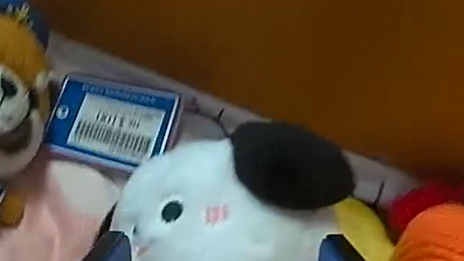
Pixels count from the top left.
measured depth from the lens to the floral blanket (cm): Floral blanket not found.
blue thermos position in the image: No blue thermos visible.
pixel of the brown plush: (2,81)
